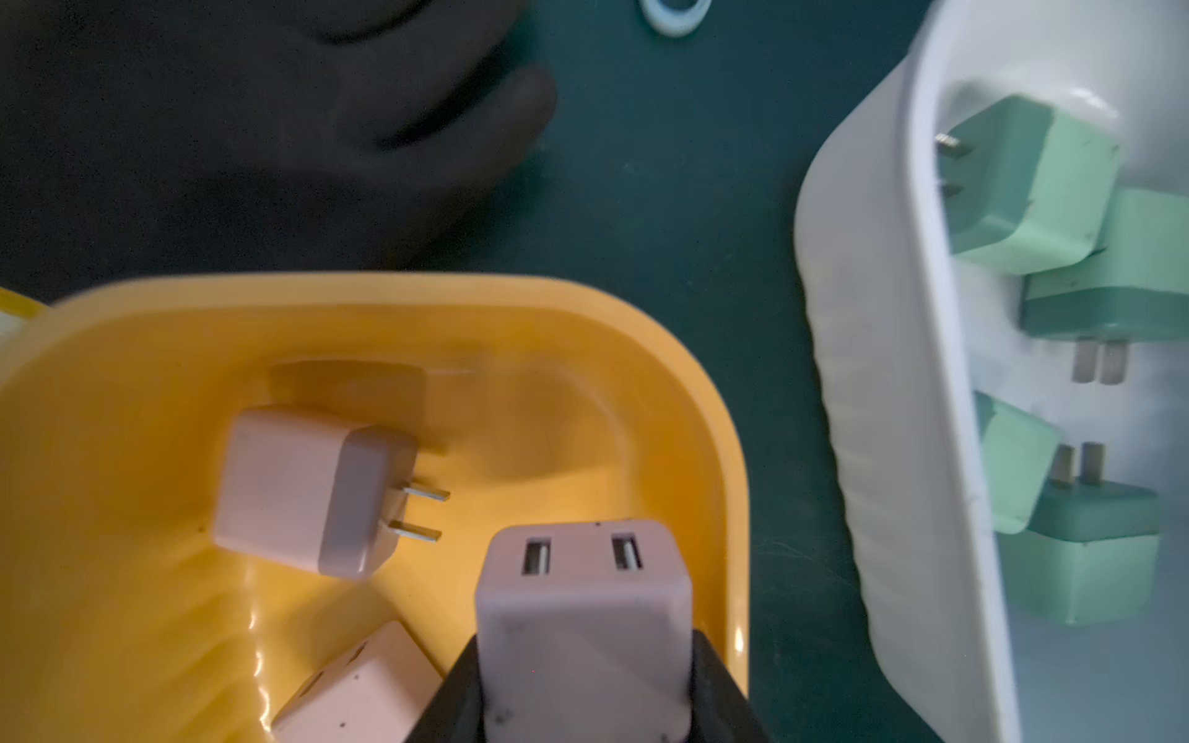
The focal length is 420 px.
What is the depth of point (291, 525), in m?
0.12
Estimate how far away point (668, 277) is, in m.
0.15
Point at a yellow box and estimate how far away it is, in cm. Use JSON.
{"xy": [385, 289], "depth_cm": 8.6}
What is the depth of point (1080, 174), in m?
0.13
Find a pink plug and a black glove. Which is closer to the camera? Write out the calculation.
Pink plug: at (581, 618), depth ≈ 7.1 cm
Black glove: at (257, 129), depth ≈ 10.8 cm
Depths: 7.1 < 10.8
Closer to the camera: pink plug
